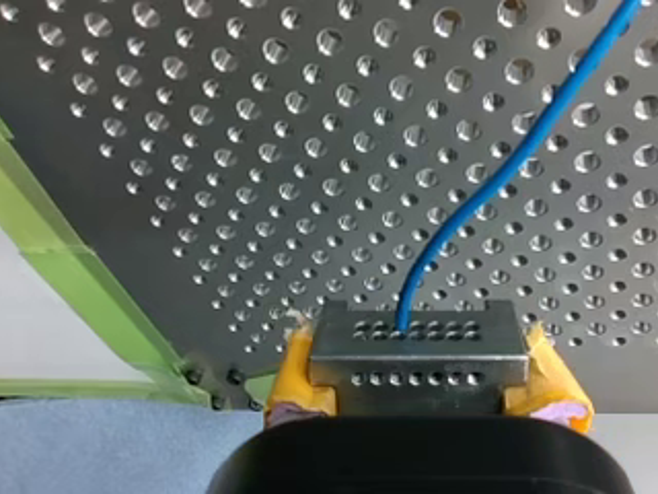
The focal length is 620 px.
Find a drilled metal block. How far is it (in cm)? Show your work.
Pixel: (441, 367)
Opposite edges: (311, 359), (525, 357)
Apparent size = √((525 − 311)² + (359 − 357)²) = 214 px
True size ≈ 3.9 cm
Depth = focal length × true size ÷ apparent size = 620 × 3.9 ÷ 214 = 11.3 cm
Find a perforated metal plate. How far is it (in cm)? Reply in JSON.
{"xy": [260, 138], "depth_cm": 24.5}
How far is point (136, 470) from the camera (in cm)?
52.5
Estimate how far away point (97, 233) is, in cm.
30.3
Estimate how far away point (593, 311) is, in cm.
29.4
